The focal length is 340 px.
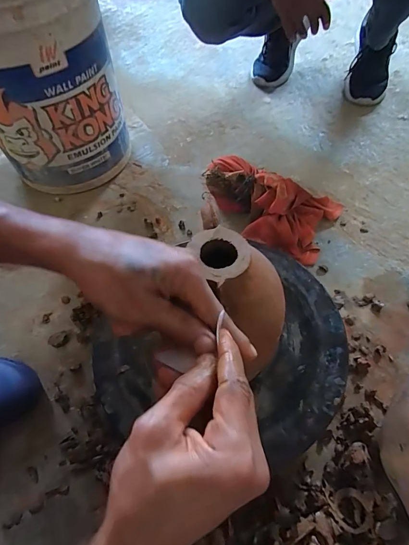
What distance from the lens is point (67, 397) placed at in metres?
0.511

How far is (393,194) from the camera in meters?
0.701

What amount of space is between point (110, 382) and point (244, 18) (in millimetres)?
699

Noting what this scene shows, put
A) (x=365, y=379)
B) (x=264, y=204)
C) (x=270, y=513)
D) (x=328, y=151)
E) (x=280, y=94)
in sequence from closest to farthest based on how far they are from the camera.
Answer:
(x=270, y=513) < (x=365, y=379) < (x=264, y=204) < (x=328, y=151) < (x=280, y=94)

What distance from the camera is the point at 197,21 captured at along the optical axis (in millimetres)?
659

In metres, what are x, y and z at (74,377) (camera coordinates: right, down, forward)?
(-0.204, 0.166, 0.530)

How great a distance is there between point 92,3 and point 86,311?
19.10 inches

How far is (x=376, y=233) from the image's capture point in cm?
64.9

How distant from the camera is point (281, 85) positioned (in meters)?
0.925

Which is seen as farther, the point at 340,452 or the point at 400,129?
the point at 400,129

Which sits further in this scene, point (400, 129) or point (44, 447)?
point (400, 129)

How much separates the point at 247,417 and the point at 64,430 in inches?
15.23

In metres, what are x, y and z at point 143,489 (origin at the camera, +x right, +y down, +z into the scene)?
(-0.033, 0.119, 0.181)

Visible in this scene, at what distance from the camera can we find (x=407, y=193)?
0.699 meters

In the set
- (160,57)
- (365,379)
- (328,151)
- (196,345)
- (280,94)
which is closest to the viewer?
(196,345)

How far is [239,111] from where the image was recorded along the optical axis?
869 millimetres

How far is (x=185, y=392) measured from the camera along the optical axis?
213 mm

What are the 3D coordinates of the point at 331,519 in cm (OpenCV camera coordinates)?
(15.4, 30.1, 39.2)

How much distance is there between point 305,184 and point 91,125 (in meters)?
0.447

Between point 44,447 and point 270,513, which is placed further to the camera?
point 44,447

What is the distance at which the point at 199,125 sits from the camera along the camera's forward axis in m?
0.853

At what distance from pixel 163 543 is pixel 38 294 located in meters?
0.521

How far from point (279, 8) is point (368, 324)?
55.4 centimetres
